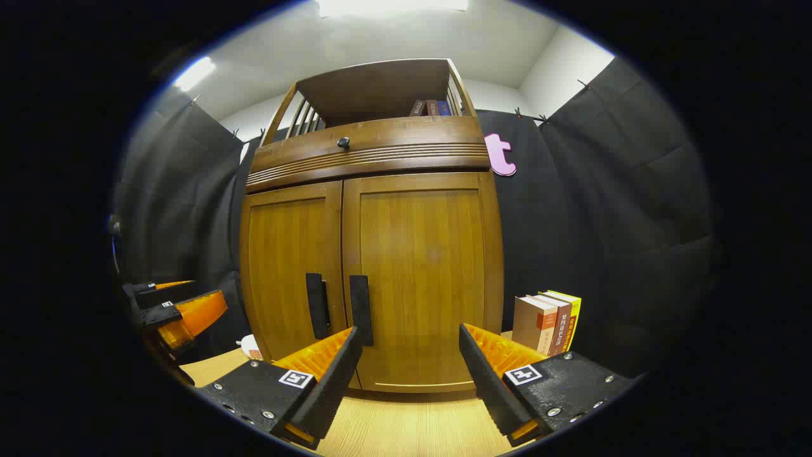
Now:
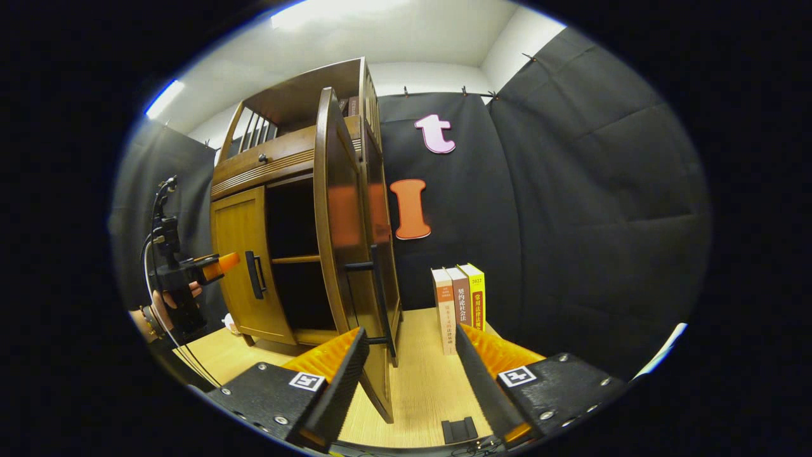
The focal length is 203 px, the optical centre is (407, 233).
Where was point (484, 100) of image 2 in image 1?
[536, 124]
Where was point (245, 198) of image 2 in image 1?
[307, 195]
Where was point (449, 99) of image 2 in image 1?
[505, 120]
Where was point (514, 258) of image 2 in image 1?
[565, 284]
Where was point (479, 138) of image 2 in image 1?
[536, 163]
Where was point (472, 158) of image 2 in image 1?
[530, 183]
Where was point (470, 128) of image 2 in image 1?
[527, 151]
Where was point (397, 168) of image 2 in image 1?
hidden
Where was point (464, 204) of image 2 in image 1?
[525, 228]
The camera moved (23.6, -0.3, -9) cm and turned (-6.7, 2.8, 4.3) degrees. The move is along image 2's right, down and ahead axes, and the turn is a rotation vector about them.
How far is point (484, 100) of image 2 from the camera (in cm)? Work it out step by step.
Match in image 1: (536, 124)
Lens distortion: too large to triangulate
Depth by eye ≈ 100.3 cm
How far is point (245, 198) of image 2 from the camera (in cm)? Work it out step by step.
Match in image 1: (307, 195)
Lens distortion: too large to triangulate
Depth by eye ≈ 44.4 cm
